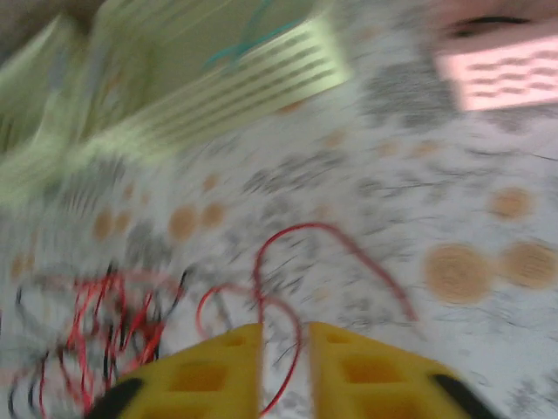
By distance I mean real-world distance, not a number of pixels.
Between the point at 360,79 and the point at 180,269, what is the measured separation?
0.248 m

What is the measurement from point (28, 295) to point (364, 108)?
522mm

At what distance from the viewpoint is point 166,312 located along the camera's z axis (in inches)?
13.29

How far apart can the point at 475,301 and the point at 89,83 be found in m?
0.428

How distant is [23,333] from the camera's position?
46.2 cm

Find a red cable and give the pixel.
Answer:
[301,226]

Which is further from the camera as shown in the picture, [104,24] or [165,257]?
[104,24]

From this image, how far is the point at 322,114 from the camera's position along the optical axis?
30.6cm

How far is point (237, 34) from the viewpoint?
1.295 feet

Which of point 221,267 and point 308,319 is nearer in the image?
point 308,319

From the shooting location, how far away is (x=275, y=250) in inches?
11.49

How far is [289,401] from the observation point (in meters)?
0.249

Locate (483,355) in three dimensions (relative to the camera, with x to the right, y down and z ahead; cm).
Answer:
(11.9, 8.6, 19.8)

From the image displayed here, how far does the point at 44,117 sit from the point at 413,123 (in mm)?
437

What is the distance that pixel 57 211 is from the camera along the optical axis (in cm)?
50.7

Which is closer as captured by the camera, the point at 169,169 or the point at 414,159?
the point at 414,159

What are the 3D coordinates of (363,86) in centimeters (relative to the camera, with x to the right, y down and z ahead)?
(7.0, -10.5, 29.1)

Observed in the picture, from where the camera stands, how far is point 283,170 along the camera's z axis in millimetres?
310
